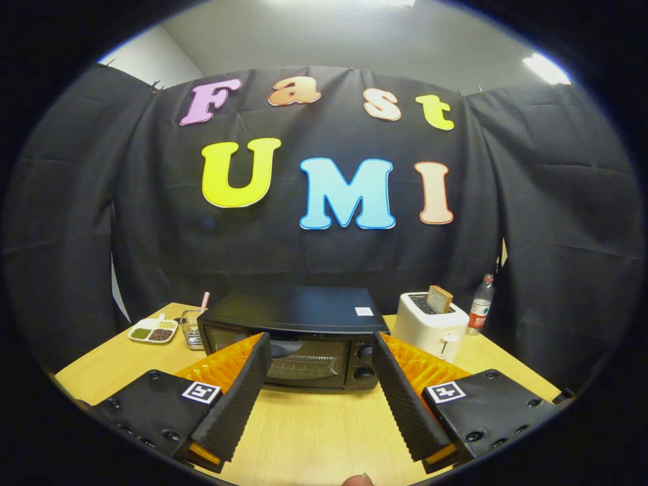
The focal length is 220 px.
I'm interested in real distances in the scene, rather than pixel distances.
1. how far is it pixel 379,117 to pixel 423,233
Approximately 613 millimetres.
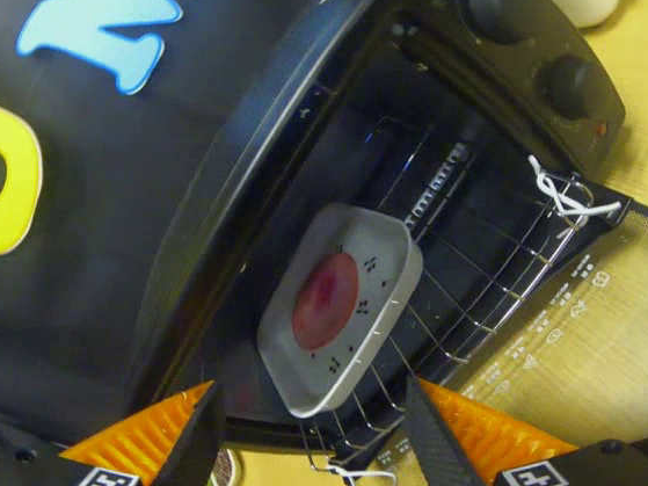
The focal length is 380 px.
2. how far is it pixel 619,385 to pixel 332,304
Approximately 186 millimetres.
